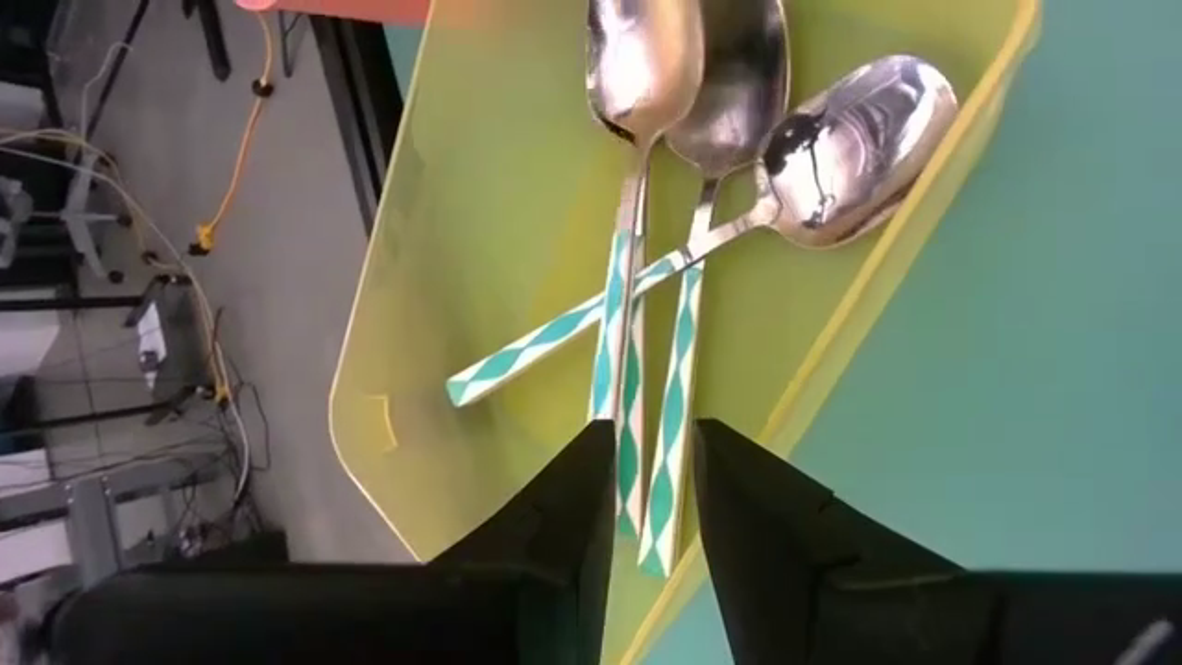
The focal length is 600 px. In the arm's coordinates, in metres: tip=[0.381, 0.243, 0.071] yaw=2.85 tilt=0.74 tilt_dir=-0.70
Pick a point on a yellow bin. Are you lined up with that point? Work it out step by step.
Yellow bin: pixel (486, 259)
Going straight down, the gripper lands at: (804, 391)
Error right in the image ≈ -0.100 m
Error up in the image ≈ 0.039 m
Image right, in the arm's axes = (cos(yaw), sin(yaw)) = (cos(2.85), sin(2.85)) = (-0.958, 0.287)
Image up, in the arm's axes = (-sin(yaw), cos(yaw)) = (-0.287, -0.958)
Move = error right * image right + error up * image up = -0.100 * (-0.958, 0.287) + 0.039 * (-0.287, -0.958) = (0.085, -0.066) m
Goal = tip + move = (0.381, 0.243) + (0.085, -0.066) = (0.466, 0.177) m
Distance to move = sqrt(0.085^2 + (-0.066)^2) = 0.108 m
Lined up (within 0.02 m)? 0.108 >= 0.02, so no
